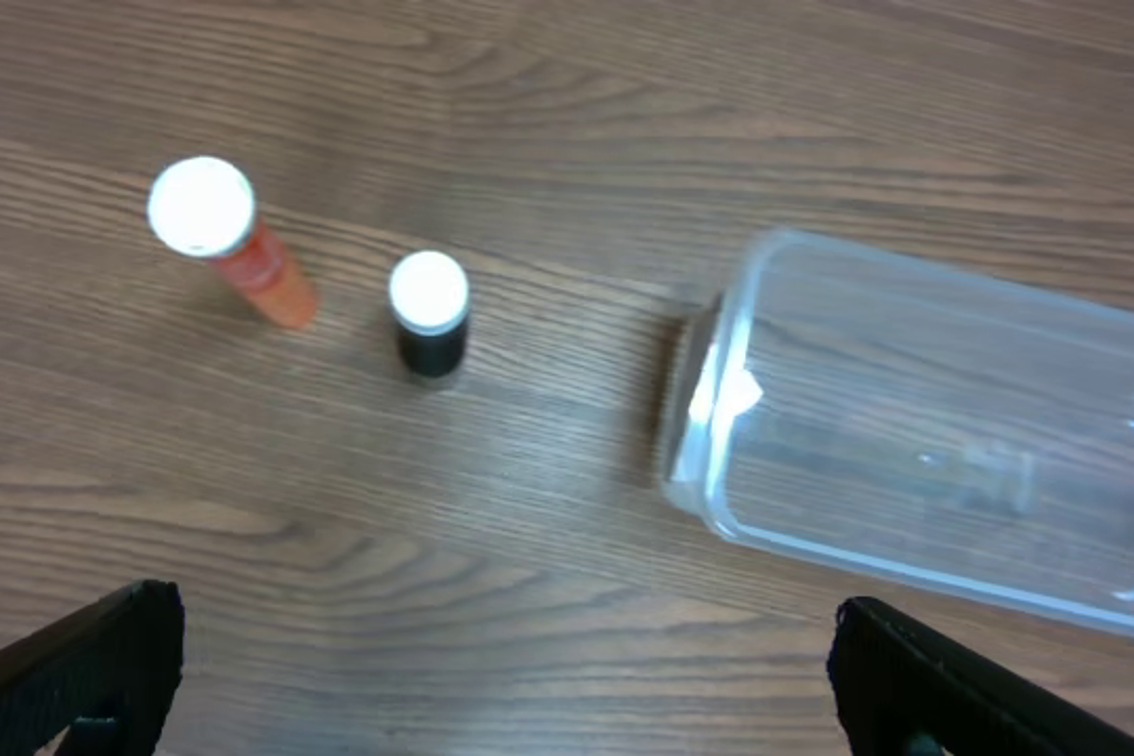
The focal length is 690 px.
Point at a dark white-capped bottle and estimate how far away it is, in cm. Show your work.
Pixel: (429, 282)
Edges: (398, 322), (467, 315)
Size in pixels = √((467 - 398)² + (322 - 315)²) = 69 px
Real size ≈ 2.6 cm
Depth = focal length · real size / size in pixels = 690 · 2.6 / 69 = 26.0 cm
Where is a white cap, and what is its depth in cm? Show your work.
Pixel: (200, 200)
Edges: (149, 193), (253, 219)
Size in pixels = √((253 - 149)² + (219 - 193)²) = 107 px
Real size ≈ 3.5 cm
Depth = focal length · real size / size in pixels = 690 · 3.5 / 107 = 22.6 cm
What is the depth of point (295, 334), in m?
0.36
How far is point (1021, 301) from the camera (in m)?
0.29
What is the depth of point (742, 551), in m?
0.36
